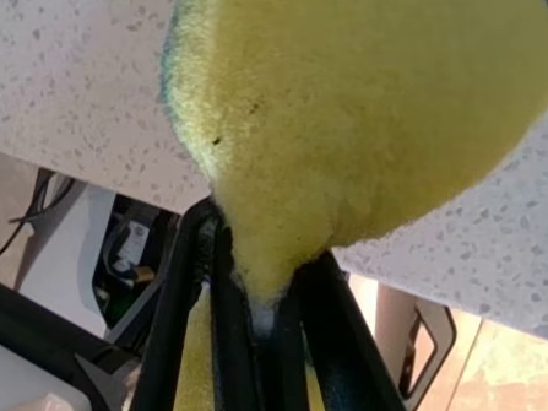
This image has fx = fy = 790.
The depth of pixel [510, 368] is 49.0 in.
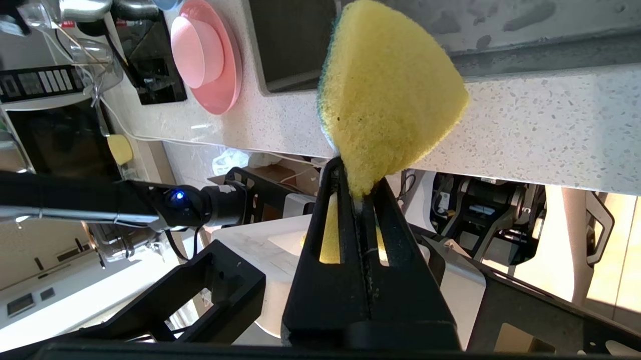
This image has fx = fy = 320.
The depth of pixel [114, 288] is 117.4 in.
